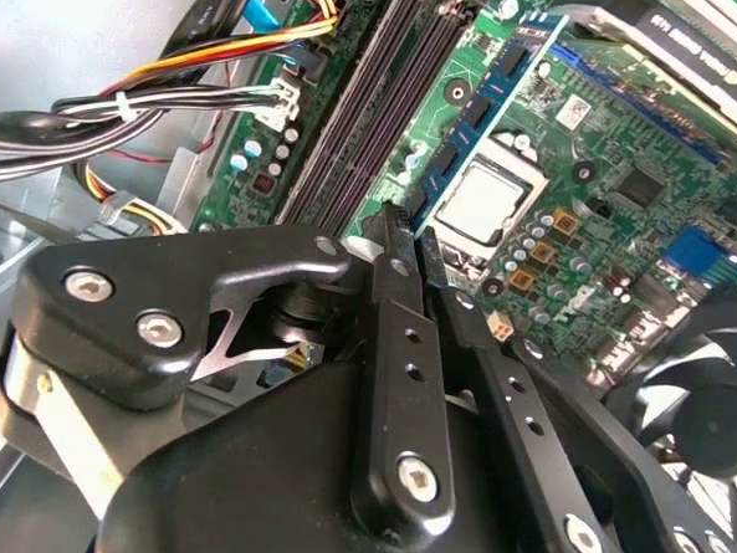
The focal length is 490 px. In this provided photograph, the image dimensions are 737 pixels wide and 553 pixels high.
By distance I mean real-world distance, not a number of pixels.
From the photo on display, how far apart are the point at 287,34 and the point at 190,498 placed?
156mm

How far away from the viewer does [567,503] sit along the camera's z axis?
0.236 feet

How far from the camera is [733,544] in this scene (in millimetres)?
85

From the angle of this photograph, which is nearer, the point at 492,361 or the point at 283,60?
the point at 492,361

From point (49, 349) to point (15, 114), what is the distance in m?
0.13

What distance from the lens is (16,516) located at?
0.20m

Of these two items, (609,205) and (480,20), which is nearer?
(480,20)

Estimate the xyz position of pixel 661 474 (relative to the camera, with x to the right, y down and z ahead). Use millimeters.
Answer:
(56, 38, 94)

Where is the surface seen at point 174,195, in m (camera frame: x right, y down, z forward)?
(-0.098, -0.041, 0.246)

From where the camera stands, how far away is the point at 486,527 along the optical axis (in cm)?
7.2

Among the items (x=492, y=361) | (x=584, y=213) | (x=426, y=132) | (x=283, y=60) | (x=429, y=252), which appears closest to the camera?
(x=492, y=361)

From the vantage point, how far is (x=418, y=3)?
0.20m

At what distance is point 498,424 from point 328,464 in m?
0.03

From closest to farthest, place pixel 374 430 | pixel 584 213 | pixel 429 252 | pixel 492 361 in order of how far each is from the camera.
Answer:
pixel 374 430, pixel 492 361, pixel 429 252, pixel 584 213

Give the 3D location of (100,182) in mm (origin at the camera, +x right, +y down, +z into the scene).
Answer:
(-119, -42, 216)

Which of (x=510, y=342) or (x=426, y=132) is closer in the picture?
(x=510, y=342)

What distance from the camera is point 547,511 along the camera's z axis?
0.07m

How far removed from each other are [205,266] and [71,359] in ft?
0.09

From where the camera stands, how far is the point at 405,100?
0.706 feet

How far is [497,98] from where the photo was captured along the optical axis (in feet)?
0.50

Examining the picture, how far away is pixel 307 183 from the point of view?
9.12 inches

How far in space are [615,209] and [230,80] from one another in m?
0.20

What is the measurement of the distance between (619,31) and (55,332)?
0.547 ft
